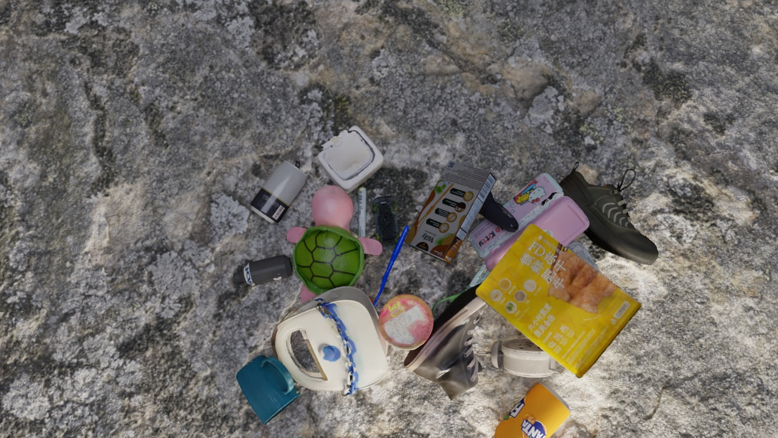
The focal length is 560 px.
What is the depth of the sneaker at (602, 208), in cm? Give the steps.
Edge pixels: (576, 164), (651, 264)
Real size across the view: about 24.2 cm
Size in pixels = sqrt((651 - 576)^2 + (264 - 164)^2) = 125 px
Distance = focal length * real size / size in pixels = 560 * 24.2 / 125 = 108.4 cm
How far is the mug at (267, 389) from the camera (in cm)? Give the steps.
Edge pixels: (250, 361), (284, 408)
Real size across the view: about 10.7 cm
Size in pixels = sqrt((284 - 250)^2 + (408 - 361)^2) = 58 px
Distance = focal length * real size / size in pixels = 560 * 10.7 / 58 = 103.3 cm
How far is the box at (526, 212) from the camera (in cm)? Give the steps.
Edge pixels: (487, 267), (571, 199)
Real size across the view: about 20.2 cm
Size in pixels = sqrt((571 - 487)^2 + (267 - 199)^2) = 108 px
Distance = focal length * real size / size in pixels = 560 * 20.2 / 108 = 104.7 cm
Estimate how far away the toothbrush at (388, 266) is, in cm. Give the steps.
Edge pixels: (407, 225), (374, 305)
Real size across the view: about 16.8 cm
Size in pixels = sqrt((407 - 374)^2 + (305 - 225)^2) = 87 px
Distance = focal length * real size / size in pixels = 560 * 16.8 / 87 = 108.1 cm
